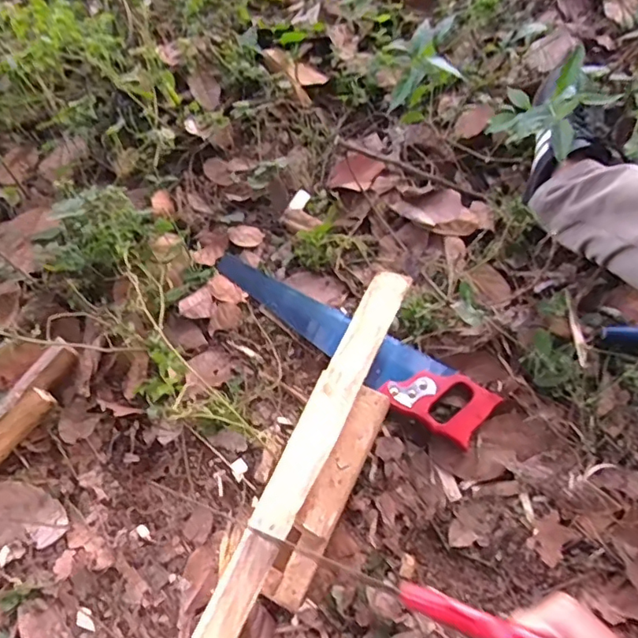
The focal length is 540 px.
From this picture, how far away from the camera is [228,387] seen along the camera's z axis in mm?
748

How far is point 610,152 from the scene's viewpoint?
77.8cm

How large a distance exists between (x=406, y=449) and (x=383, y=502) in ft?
0.236

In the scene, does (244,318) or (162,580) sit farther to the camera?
(244,318)

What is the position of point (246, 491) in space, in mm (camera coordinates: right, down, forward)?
(-94, 222, 694)

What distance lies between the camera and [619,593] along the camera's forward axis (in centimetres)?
61.2

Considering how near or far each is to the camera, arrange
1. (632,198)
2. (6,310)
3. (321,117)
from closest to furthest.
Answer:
(632,198)
(6,310)
(321,117)

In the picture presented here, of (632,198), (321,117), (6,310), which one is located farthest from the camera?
(321,117)

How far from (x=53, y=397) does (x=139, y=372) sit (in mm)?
121

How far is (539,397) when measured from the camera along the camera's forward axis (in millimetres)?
722

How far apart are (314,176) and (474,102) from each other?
29.3 cm

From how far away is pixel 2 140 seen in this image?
0.935 meters

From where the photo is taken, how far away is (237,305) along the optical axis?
0.790 meters

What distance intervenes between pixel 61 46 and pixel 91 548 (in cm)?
77.0

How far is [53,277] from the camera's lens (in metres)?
0.801

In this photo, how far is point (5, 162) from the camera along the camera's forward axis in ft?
3.007

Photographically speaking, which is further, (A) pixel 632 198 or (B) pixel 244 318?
(B) pixel 244 318

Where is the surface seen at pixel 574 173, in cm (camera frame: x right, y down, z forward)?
(33.9, -19.3, 72.5)

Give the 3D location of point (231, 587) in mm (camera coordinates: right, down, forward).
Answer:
(-91, 281, 565)

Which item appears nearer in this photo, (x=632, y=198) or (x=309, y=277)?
(x=632, y=198)

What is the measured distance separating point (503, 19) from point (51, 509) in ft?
3.778

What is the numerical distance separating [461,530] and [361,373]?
230 mm

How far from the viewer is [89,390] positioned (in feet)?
2.401
